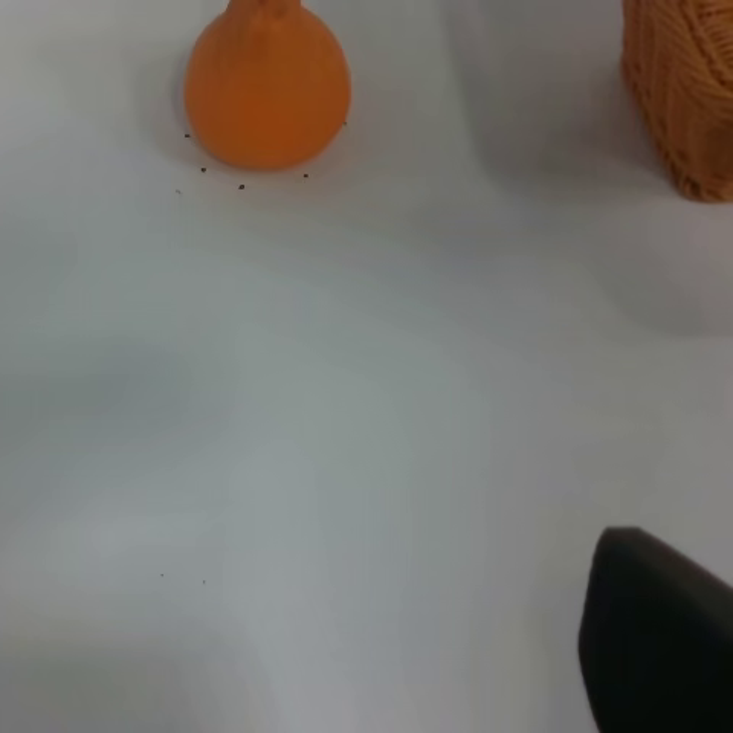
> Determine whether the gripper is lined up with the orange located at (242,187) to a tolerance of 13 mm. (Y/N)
N
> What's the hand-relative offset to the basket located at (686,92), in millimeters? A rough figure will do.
Go 180 mm right, 30 mm up and 304 mm forward.
